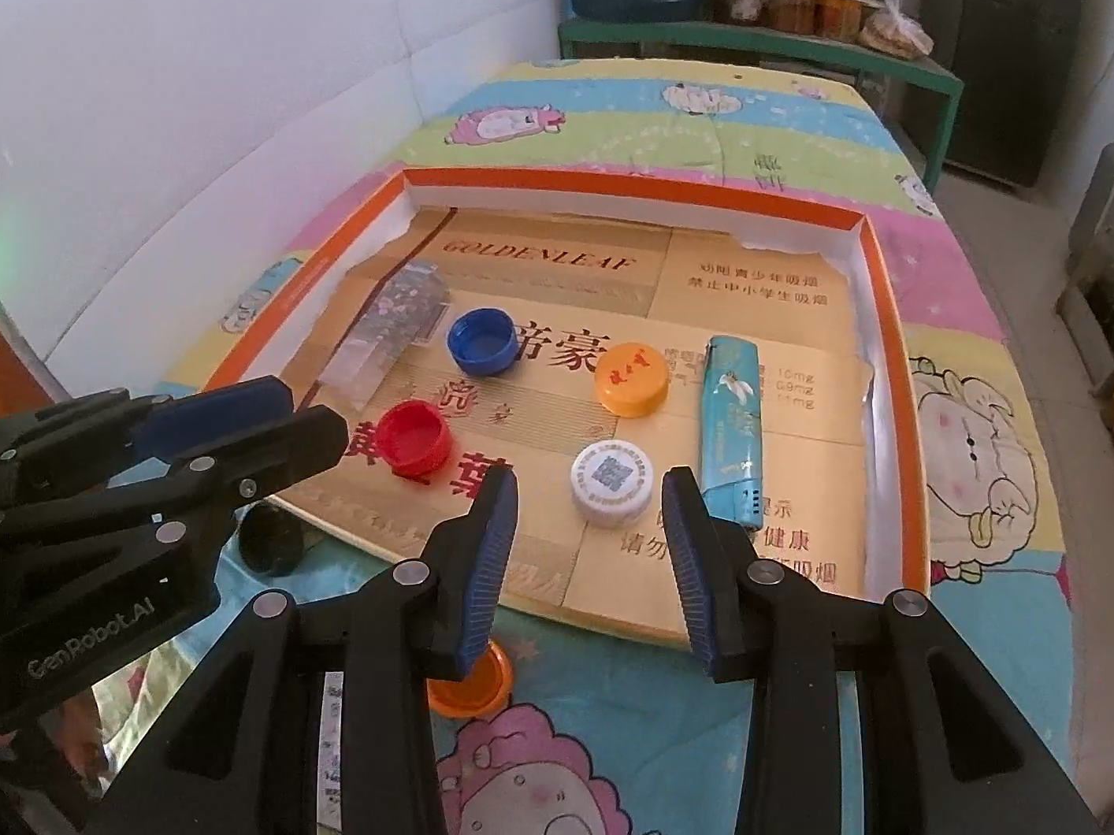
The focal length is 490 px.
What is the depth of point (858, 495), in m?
0.161
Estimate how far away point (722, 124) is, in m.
0.406
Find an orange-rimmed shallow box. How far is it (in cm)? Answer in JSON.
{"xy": [591, 260], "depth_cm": 26.4}
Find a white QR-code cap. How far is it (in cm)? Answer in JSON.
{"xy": [612, 473], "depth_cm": 16.3}
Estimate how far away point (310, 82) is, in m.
0.306
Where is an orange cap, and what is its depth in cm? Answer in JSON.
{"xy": [630, 377], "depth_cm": 18.9}
